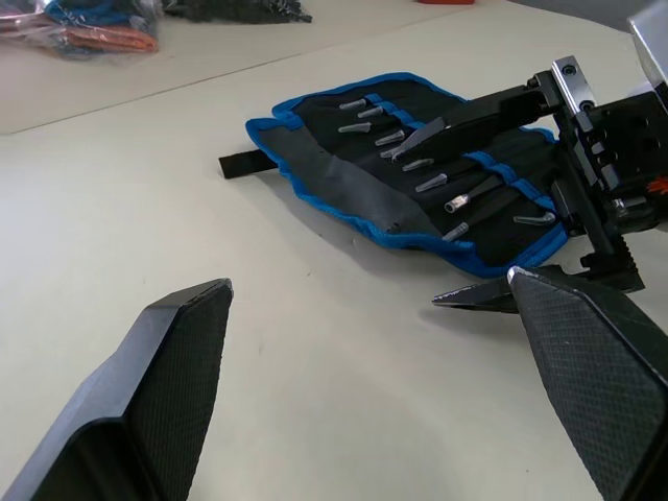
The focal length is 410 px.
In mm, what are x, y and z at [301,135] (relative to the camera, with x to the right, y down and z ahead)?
(-22, -76, 272)

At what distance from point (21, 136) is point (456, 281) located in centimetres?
28.5

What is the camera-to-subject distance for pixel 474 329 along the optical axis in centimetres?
18.2

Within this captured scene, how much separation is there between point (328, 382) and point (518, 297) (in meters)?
0.086

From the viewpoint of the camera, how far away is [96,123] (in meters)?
0.284

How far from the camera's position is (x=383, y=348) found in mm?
173

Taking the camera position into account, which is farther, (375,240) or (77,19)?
(77,19)

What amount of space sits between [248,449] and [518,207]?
0.628 feet

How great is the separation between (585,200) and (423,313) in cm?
8.3

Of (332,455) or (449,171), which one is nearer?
(332,455)

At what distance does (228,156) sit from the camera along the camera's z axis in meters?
0.259

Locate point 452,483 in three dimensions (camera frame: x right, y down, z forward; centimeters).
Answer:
(4.0, 7.8, 13.6)

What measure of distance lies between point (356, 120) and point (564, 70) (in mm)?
141

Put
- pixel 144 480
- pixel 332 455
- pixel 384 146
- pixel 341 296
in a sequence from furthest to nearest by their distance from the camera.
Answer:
pixel 384 146 → pixel 341 296 → pixel 332 455 → pixel 144 480

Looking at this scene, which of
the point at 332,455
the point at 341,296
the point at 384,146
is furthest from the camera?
the point at 384,146

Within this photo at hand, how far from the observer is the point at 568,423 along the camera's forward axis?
77 millimetres

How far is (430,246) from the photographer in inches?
7.97

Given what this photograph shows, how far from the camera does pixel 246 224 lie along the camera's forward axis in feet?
0.729

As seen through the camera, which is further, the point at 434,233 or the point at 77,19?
the point at 77,19

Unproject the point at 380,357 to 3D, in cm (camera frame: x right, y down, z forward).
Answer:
(1.9, 4.5, 17.0)

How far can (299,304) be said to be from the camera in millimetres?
187

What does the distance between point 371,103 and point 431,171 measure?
0.091 meters

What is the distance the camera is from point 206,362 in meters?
0.083
